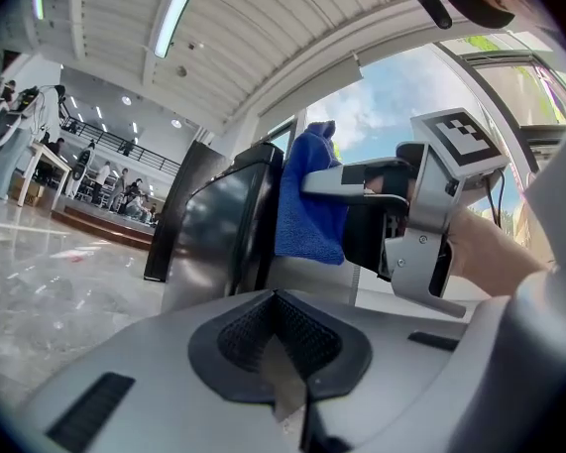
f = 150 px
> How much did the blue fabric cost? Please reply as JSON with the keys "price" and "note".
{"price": null, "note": "The photo doesn't show what it cost."}
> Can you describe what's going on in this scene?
A wide-angle view from a gripper shows a large indoor space with a shiny floor, a white ribbed ceiling and big windows on the right. Another gripper, with a black-and-white marker on it and a person's arm behind it, holds something blue next to a dark, glossy object. People and tables can be seen in the background on the left.
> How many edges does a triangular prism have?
Nine edges
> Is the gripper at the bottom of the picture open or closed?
Its jaws look partly open, with a gap between the two dark pads.
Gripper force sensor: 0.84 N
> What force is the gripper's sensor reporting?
0.84 N
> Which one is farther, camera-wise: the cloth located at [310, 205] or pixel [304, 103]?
pixel [304, 103]
